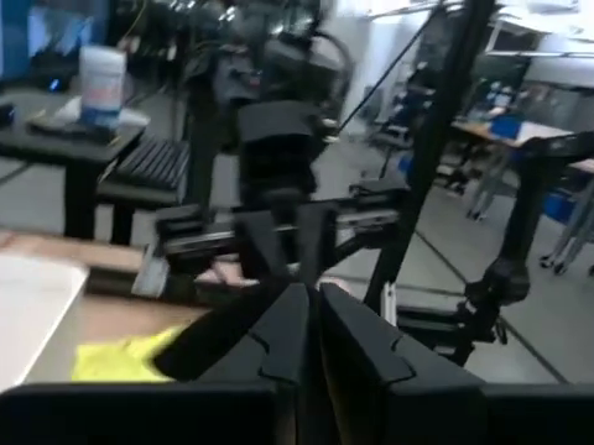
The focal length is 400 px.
Out of pixel (175, 265) and pixel (373, 398), which is closer in? Answer in a sentence.
Answer: The closer one is pixel (373, 398).
Which of the two, pixel (140, 186) or pixel (88, 334), is further from the camera? Answer in a sentence.
Answer: Pixel (140, 186) is further.
how far away is pixel (12, 275) from pixel (9, 211)
(in centimeters) Tell me briefly.
Answer: Roughly 270.2 cm in a straight line.
When you look at this picture and think about how far things are from the camera, which would you say is nearer, pixel (12, 275) or pixel (433, 109)? Tell me briefly.
Answer: Going with pixel (12, 275).
